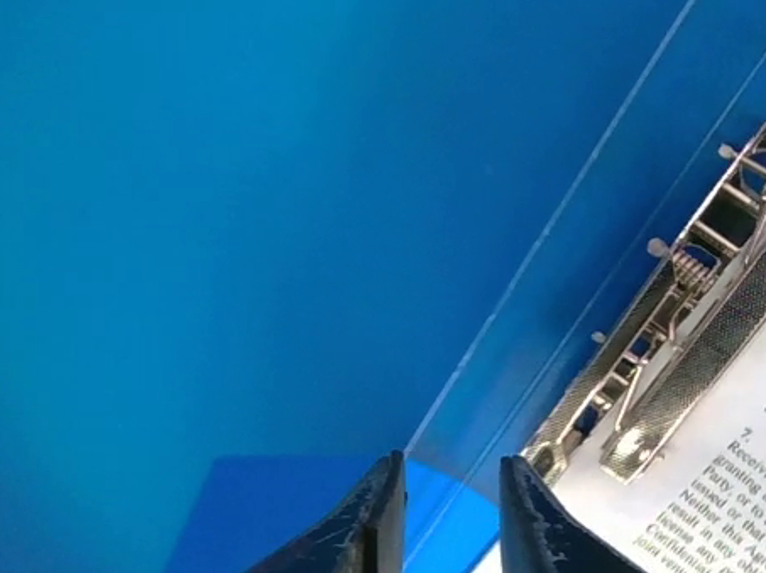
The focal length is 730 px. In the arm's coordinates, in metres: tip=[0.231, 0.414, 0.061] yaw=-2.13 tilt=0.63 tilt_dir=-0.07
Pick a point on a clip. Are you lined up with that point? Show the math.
Clip: pixel (700, 338)
Going straight down, the gripper lands at: (505, 402)
Error right in the picture ≈ 0.045 m
Error up in the picture ≈ 0.021 m
Picture right, in the arm's axes = (cos(yaw), sin(yaw)) = (cos(-2.13), sin(-2.13)) = (-0.531, -0.848)
Picture up, in the arm's axes = (-sin(yaw), cos(yaw)) = (0.848, -0.531)
Move = error right × picture right + error up × picture up = 0.045 × (-0.531, -0.848) + 0.021 × (0.848, -0.531) = (-0.006, -0.049) m
New position = tip + move = (0.231, 0.414) + (-0.006, -0.049) = (0.225, 0.365) m
Length of the move = √((-0.006)² + (-0.049)²) = 0.049 m
Lined up (within 0.02 m)? 0.049 ≥ 0.02, so no
